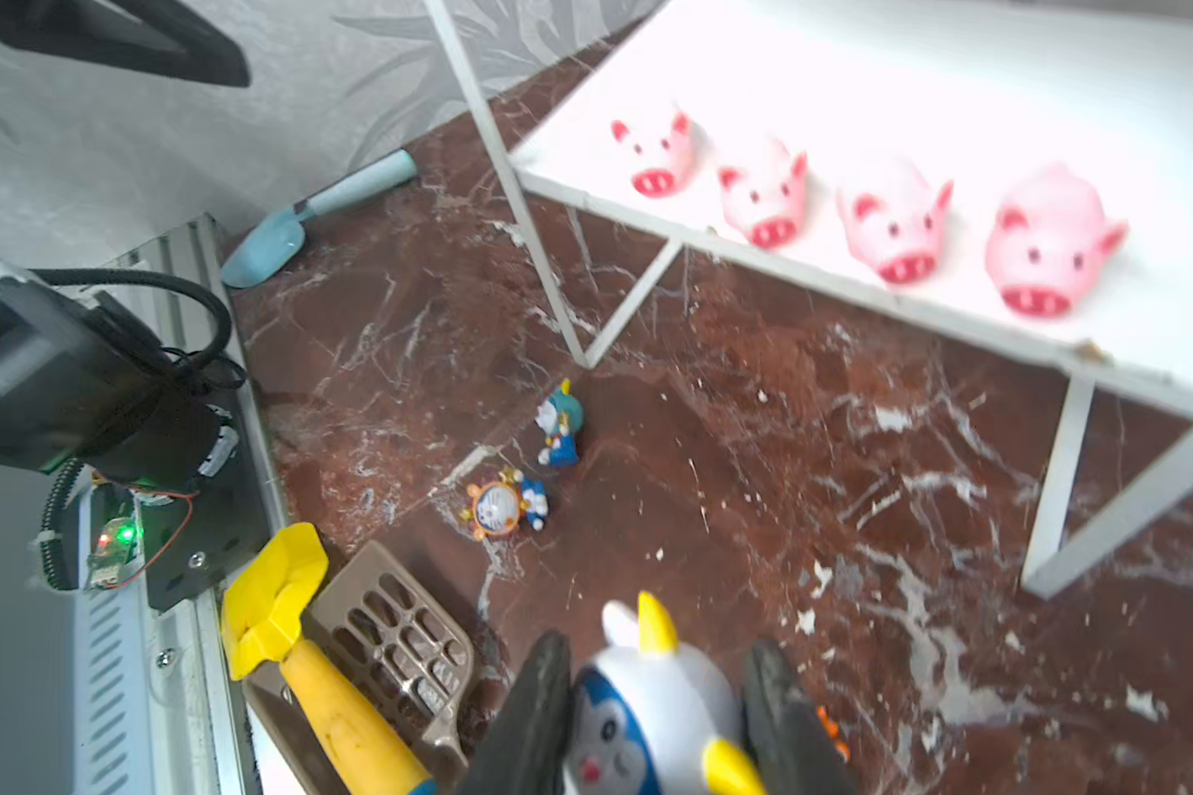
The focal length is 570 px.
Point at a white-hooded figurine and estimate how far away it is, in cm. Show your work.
Position in the image: (662, 773)
Opposite edges: (574, 713), (739, 713)
Apparent span = 739 - 574 = 165 px
True span ≈ 2.4 cm
Distance = focal length * true span / apparent span = 570 * 2.4 / 165 = 8.3 cm
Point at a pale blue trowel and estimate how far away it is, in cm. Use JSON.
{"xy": [274, 240], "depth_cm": 53.5}
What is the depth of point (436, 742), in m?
0.27
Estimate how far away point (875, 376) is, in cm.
36.4
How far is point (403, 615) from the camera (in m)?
0.32
